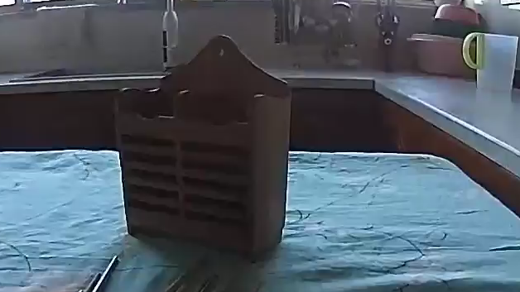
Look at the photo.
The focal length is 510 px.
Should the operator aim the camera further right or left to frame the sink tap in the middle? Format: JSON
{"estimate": "left"}
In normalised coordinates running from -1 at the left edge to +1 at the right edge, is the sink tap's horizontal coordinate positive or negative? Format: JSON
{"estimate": "negative"}
